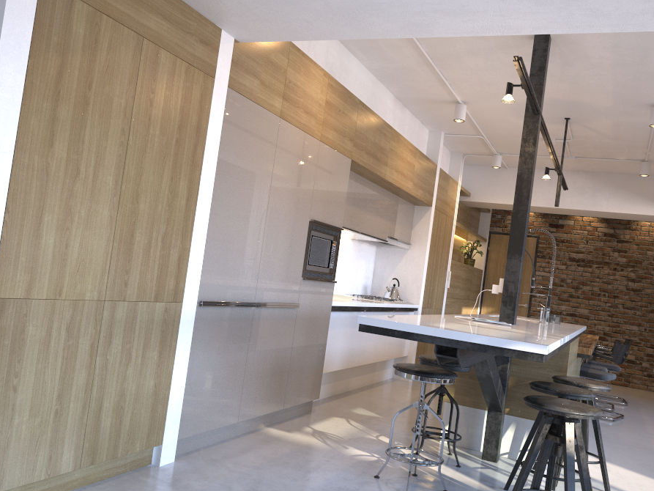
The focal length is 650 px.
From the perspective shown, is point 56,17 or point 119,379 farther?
point 119,379

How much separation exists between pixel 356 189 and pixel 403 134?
48.0 inches

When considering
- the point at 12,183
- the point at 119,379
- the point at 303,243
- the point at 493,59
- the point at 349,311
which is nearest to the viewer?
the point at 12,183

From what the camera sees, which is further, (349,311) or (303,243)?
(349,311)

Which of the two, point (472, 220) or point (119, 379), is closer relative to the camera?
point (119, 379)

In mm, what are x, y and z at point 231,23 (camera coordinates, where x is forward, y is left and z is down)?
(3254, 476, -1111)

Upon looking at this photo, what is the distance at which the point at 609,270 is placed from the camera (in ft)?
32.7

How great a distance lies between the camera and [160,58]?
295 centimetres

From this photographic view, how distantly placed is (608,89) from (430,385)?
362 centimetres

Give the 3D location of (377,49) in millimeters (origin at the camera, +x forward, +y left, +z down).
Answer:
(5092, -395, -1533)

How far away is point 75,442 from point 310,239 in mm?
2266

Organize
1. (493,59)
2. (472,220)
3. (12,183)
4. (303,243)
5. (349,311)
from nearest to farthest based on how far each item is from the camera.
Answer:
(12,183) < (303,243) < (493,59) < (349,311) < (472,220)

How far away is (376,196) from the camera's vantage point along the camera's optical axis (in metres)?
6.29

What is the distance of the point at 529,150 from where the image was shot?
4340mm

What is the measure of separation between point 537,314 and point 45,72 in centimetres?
922

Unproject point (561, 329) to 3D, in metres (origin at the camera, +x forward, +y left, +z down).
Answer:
(4.63, -1.67, 0.60)

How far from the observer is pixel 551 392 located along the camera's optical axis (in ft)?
11.4

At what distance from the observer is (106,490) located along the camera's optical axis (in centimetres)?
285

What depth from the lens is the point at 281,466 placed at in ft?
11.6

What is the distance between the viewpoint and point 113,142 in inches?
108

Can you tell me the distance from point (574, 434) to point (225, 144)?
2.25 m

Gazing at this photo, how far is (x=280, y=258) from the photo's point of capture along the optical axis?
4.20 metres

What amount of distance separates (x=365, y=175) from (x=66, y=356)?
3631 millimetres
